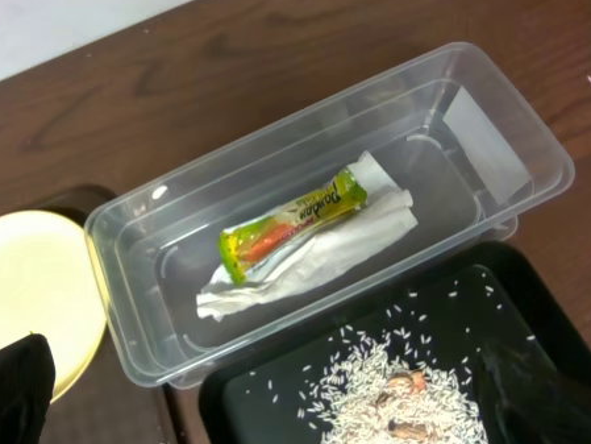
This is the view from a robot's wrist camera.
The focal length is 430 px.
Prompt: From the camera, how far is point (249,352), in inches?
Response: The camera is 13.8 inches from point (249,352).

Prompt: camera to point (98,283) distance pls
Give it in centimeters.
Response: Somewhere near 27.9 centimeters.

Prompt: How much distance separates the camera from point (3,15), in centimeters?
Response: Point (3,15) sits about 40.3 centimeters away.

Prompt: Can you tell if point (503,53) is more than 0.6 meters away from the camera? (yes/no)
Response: No.

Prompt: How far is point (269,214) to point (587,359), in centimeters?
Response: Around 25.8 centimeters.

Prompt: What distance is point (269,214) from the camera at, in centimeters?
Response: It's about 36.4 centimeters away.

